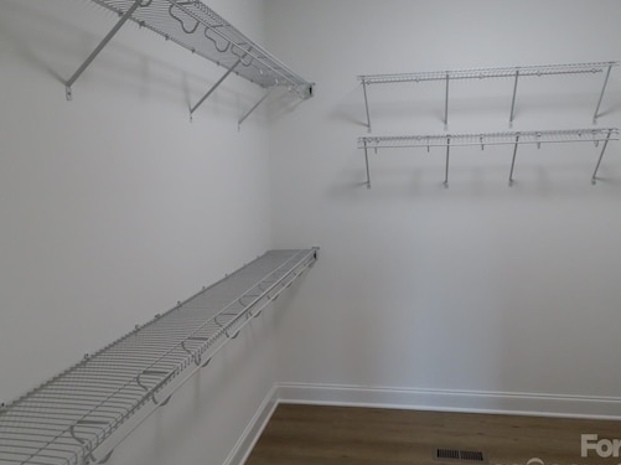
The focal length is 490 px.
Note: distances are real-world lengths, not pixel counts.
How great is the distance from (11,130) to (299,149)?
207cm

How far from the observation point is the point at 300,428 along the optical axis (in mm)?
2866

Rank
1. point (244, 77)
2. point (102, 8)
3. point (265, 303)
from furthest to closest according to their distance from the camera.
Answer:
point (244, 77)
point (265, 303)
point (102, 8)

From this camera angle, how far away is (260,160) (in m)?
2.94

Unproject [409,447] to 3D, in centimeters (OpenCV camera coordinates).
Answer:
(52, 113, 264)

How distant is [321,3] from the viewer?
292cm

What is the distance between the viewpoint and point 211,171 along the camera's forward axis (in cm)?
222

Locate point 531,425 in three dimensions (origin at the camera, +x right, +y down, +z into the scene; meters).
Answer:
(1.25, 1.09, 2.81)

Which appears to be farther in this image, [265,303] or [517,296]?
[517,296]

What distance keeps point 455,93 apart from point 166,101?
1.75m

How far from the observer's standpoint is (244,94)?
2.63 meters

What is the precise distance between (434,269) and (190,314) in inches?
65.8

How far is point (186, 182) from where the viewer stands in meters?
1.98

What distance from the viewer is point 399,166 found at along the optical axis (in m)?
2.94

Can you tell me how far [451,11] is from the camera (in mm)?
2781

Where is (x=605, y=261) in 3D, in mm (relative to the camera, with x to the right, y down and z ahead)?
(1673, 159, 2776)

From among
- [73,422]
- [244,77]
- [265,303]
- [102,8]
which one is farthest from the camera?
[244,77]

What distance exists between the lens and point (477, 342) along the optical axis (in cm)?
296

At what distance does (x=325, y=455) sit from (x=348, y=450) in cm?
13

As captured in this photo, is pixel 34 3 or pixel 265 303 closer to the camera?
pixel 34 3

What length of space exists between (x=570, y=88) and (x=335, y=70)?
4.43 ft

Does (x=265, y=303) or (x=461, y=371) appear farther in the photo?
(x=461, y=371)

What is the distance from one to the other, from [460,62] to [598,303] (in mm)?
1592
